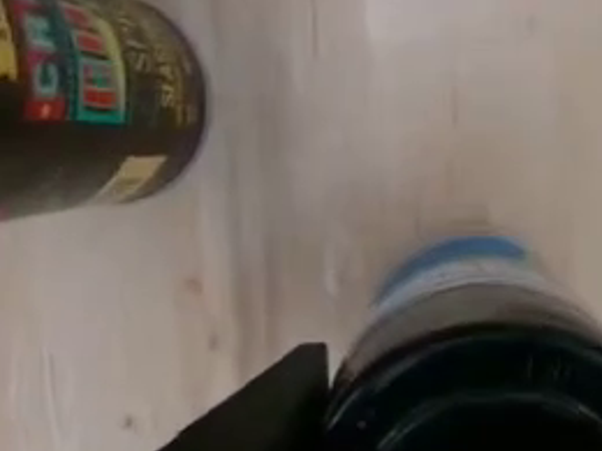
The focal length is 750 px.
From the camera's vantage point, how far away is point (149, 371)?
7.67 inches

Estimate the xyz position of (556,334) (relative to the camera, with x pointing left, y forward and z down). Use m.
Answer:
(-0.026, 0.074, 0.011)

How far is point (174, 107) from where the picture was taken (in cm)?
16.4

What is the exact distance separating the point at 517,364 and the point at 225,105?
126mm

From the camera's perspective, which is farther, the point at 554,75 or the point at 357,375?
the point at 554,75

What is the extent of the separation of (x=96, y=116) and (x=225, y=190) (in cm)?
6.0

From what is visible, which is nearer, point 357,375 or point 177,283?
point 357,375

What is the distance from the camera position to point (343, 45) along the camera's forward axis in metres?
0.179

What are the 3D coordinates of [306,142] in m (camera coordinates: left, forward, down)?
(-0.002, 0.183, -0.020)

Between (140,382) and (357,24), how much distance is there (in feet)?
0.342

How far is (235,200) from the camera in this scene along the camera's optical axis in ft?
0.614

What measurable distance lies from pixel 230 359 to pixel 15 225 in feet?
0.209

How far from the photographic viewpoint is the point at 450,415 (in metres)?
0.074

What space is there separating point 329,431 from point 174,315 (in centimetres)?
12.0

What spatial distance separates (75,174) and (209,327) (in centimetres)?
7.0

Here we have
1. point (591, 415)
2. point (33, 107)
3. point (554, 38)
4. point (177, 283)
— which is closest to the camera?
point (591, 415)

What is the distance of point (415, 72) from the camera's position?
0.176m

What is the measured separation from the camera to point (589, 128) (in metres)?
0.170

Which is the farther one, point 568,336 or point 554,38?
point 554,38

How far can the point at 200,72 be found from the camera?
18.3cm

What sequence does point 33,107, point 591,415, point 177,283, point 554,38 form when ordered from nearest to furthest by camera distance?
point 591,415 < point 33,107 < point 554,38 < point 177,283

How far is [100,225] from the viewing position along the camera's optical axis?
0.194 meters

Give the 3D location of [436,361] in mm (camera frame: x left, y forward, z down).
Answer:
(-14, 75, 14)
